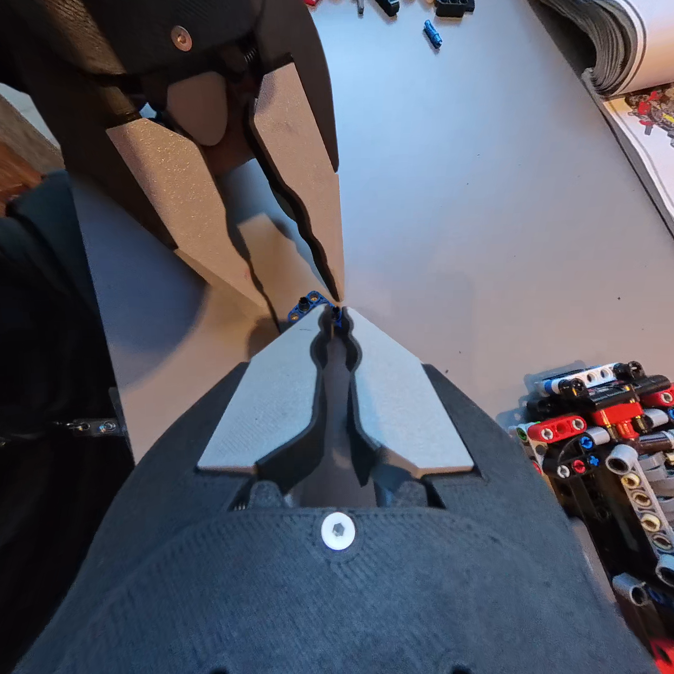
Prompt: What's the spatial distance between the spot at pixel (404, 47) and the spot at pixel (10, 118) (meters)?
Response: Around 1.004 m

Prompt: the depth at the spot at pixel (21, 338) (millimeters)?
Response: Around 181 mm

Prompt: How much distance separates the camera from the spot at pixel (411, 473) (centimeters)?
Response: Around 6.4 cm

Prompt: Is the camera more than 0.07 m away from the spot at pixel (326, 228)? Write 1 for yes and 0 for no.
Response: 1

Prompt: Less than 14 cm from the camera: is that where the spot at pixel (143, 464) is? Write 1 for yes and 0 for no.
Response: 1

